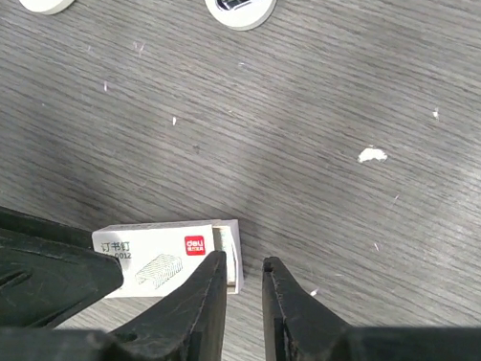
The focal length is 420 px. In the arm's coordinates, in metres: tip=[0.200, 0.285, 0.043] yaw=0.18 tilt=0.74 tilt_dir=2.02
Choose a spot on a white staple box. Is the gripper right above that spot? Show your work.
White staple box: at (163, 250)
Where the gripper would land: (261, 245)
Offset right in the image ≈ -0.039 m
Offset up in the image ≈ 0.000 m
Image right, in the arm's axes = (cos(yaw), sin(yaw)) = (cos(0.18), sin(0.18)) = (0.984, 0.179)
Image up, in the arm's axes = (-sin(yaw), cos(yaw)) = (-0.179, 0.984)
Move = offset right × image right + offset up × image up = -0.039 × (0.984, 0.179) + 0.000 × (-0.179, 0.984) = (-0.038, -0.007) m
Target = tip + move = (0.200, 0.285) + (-0.038, -0.007) = (0.162, 0.278) m
Distance to move = √((-0.038)² + (-0.007)²) = 0.039 m
Lined up (within 0.02 m)? 0.039 ≥ 0.02, so no
